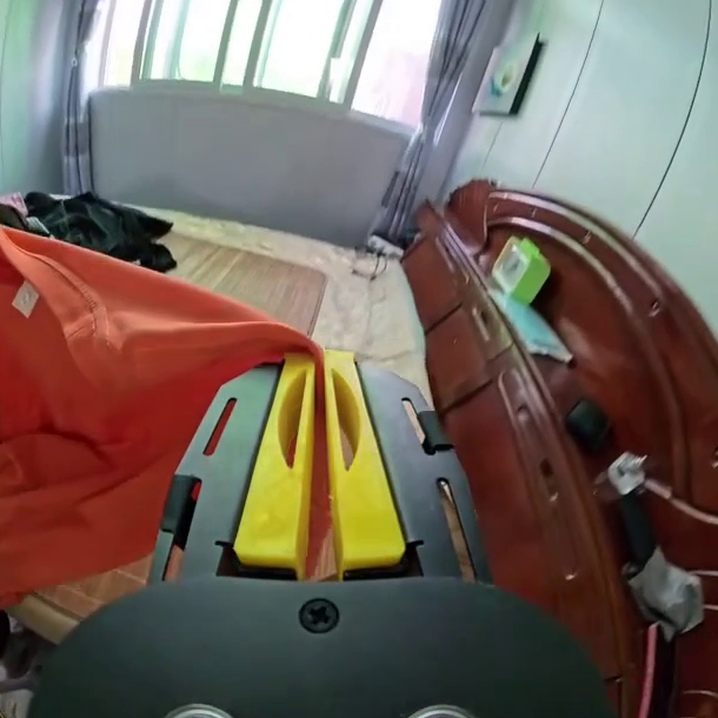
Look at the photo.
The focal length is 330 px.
Out of point <319, 97> and point <314, 230>, which is closer in?

point <319, 97>

How much extra depth does point <267, 187> have over point <530, 436> (feet)?

4.8

Please tell me the depth of point <159, 187> as seen from the camera. Report lengths in feet.

6.7

Please compute the straight-line distance between point <91, 113> and point <267, 187>. Report lengths in feet.

5.5

What distance separates point <314, 230> from point <452, 278> (feet)?

4.7

Along the viewing direction, how far away is point <452, 278> (feet)?

4.0

Give the depth of point <91, 113> relative to the camera. Report lengths in feet.

5.2

Measure how far point <530, 436> and point <159, 187> are from each other. Report lengths in feet.

9.2

